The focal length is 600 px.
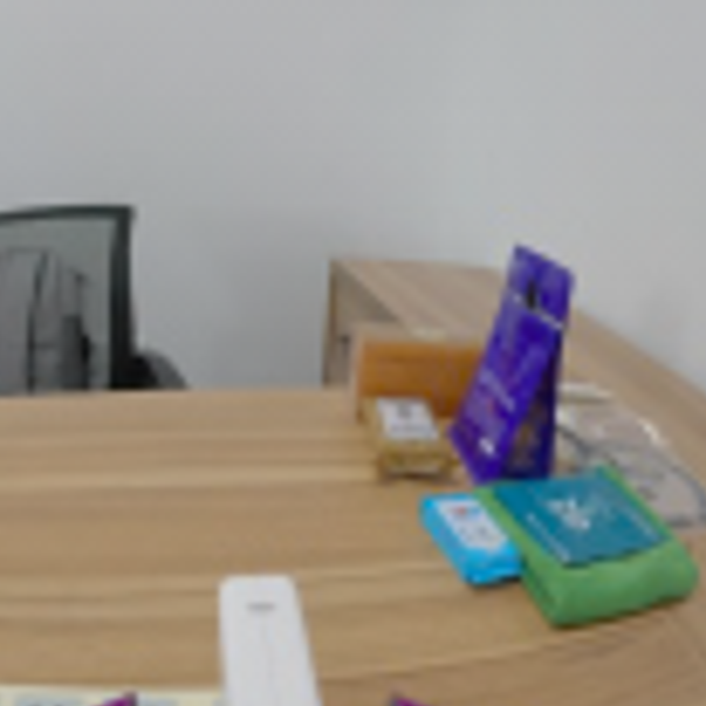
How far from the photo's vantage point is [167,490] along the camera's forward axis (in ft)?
1.42

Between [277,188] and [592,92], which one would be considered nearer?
[592,92]

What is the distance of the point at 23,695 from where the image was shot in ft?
0.66

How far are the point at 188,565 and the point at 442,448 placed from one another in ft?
0.75

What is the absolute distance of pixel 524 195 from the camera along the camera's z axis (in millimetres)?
1383

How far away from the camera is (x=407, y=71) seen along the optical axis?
1598 millimetres

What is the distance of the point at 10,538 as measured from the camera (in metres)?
0.35

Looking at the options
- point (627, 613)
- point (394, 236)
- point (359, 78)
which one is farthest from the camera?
point (394, 236)

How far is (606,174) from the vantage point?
1.10 metres

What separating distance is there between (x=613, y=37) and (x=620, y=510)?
1.02 metres

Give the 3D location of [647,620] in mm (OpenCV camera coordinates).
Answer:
(214, 171, 353)

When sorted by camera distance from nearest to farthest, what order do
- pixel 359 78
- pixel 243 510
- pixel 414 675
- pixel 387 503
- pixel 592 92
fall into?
pixel 414 675 → pixel 243 510 → pixel 387 503 → pixel 592 92 → pixel 359 78

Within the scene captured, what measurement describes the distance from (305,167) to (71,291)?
32.89 inches

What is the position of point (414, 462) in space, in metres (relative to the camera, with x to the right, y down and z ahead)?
(0.051, 0.087, 0.482)

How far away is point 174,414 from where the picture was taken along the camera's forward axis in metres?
0.56

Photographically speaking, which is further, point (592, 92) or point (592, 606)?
point (592, 92)

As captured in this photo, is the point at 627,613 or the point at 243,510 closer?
the point at 627,613

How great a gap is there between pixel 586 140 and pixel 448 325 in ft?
1.93

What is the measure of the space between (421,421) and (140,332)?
4.259ft

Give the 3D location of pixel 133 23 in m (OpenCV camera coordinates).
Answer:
(-0.526, -0.910, 1.340)

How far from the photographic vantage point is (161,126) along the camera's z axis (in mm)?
1464

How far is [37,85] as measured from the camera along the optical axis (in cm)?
131.8

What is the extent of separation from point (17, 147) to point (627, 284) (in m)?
1.48
